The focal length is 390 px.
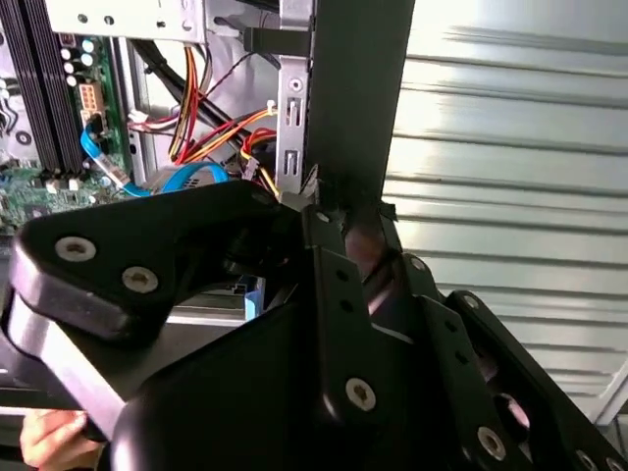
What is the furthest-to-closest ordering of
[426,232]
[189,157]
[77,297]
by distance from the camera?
1. [426,232]
2. [189,157]
3. [77,297]

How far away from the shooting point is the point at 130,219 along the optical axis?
0.081 m

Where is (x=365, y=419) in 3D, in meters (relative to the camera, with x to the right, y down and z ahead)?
(0.009, 0.030, 0.062)

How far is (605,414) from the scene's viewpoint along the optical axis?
1.657 feet

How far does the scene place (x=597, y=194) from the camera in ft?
1.180

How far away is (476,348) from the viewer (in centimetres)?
11.1

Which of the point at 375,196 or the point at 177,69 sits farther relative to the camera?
the point at 177,69

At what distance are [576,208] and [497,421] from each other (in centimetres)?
36.7

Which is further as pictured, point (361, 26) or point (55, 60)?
point (55, 60)

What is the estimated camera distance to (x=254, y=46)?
0.495 feet

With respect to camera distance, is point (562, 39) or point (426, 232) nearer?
point (562, 39)

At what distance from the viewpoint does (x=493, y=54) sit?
0.302m

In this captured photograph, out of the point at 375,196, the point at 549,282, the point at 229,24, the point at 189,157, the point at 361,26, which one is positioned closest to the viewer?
the point at 361,26

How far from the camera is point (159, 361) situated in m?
0.068

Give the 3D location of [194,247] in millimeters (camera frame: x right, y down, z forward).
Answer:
(-28, 3, 93)

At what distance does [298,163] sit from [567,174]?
297 mm

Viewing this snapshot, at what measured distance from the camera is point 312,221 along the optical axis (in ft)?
0.381

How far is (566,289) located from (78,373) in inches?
18.44

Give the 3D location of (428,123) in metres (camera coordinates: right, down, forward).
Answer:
(0.098, -0.093, 0.328)

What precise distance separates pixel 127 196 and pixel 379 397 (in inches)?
13.04

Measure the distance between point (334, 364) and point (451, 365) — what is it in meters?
0.030

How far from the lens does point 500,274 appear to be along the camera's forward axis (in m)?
0.403

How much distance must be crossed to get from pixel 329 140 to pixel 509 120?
23.3cm
